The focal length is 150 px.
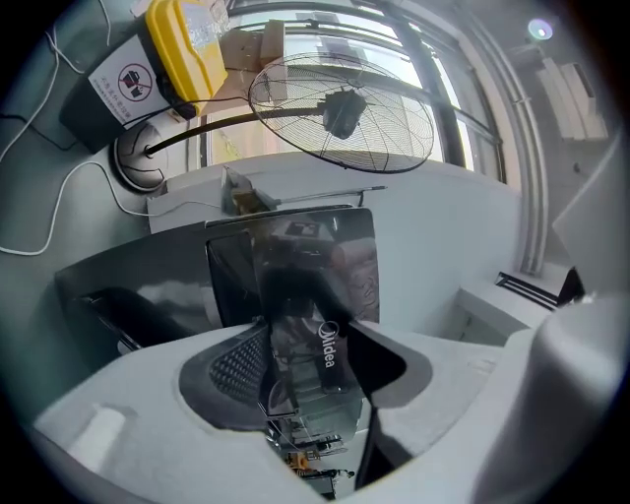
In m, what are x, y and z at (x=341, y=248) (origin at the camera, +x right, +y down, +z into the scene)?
(0.019, 0.000, 0.100)

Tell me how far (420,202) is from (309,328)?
1.189 meters

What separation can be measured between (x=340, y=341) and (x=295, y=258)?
0.071m

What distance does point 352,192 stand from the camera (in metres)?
0.820

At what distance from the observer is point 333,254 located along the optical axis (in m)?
0.100

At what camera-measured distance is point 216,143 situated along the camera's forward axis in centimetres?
100.8

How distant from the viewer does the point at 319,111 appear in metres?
0.512

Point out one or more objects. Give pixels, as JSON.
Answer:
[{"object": "detergent drawer", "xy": [328, 361]}]

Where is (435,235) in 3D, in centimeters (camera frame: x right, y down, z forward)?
(97.2, -10.5, 97.9)

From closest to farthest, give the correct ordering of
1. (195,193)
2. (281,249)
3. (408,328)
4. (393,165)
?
(281,249), (195,193), (393,165), (408,328)

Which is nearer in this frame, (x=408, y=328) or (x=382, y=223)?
(x=382, y=223)

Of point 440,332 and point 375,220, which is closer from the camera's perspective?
point 375,220

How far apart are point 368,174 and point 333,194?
268 millimetres

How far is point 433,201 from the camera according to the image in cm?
91.8

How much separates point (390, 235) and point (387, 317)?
0.675m

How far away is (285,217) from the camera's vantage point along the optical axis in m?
0.099

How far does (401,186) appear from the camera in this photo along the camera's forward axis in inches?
34.08

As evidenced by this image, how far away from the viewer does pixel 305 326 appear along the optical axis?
0.319 feet
